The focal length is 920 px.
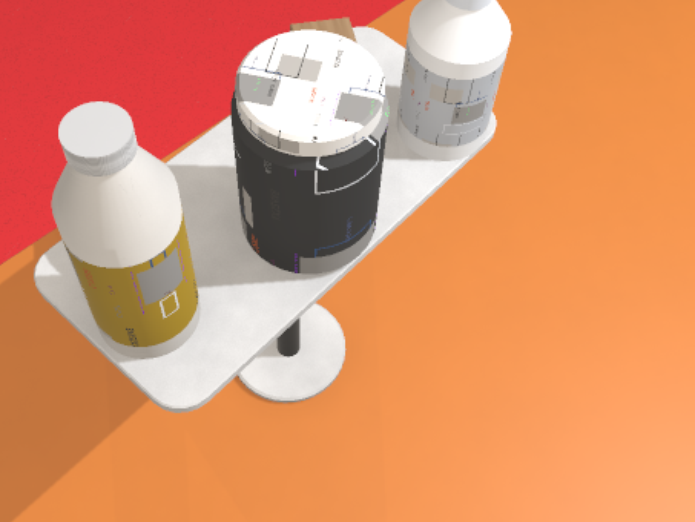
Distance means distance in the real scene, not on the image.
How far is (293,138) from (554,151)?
51.5cm

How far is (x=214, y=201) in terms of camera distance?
57.1 cm

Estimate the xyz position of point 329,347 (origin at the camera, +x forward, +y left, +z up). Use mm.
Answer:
(771, 15, -71)

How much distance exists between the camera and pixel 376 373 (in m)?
0.769

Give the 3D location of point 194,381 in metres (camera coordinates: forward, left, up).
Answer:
(0.510, 0.083, -0.065)

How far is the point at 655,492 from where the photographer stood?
725 millimetres

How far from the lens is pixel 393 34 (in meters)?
0.970

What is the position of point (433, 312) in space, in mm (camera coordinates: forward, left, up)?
(800, -75, -44)

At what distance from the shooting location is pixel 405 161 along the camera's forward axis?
0.593 m

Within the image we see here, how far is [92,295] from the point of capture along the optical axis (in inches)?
18.29

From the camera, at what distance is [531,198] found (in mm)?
867

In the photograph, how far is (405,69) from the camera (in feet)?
1.822

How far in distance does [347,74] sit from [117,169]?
0.426ft

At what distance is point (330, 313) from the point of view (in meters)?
0.788
